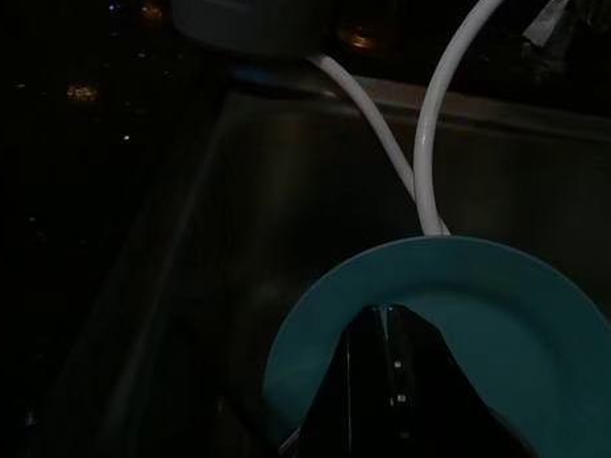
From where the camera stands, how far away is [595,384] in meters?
0.261

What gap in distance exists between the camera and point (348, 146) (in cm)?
39.0

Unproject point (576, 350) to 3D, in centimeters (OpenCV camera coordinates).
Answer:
(13.4, 6.0, 25.2)

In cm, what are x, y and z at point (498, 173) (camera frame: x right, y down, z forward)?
(15.2, -4.4, 40.7)

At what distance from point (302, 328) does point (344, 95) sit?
19.6 centimetres

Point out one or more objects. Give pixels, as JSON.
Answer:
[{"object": "teal plate", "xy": [448, 328]}]

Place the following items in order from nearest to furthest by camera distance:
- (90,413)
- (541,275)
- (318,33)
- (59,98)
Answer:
1. (90,413)
2. (541,275)
3. (59,98)
4. (318,33)

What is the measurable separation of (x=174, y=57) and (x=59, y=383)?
0.251m

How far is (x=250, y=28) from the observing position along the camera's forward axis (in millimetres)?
358

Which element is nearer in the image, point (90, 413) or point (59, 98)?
point (90, 413)

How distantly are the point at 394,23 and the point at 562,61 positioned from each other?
151mm

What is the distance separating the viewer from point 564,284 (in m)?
0.219

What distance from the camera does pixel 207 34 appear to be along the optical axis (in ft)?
1.199

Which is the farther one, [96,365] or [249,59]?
[249,59]

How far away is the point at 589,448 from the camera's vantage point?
25.6 cm

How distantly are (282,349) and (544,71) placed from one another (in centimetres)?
33.2

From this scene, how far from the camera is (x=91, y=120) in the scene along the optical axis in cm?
26.7

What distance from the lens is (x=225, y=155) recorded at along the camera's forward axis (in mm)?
356
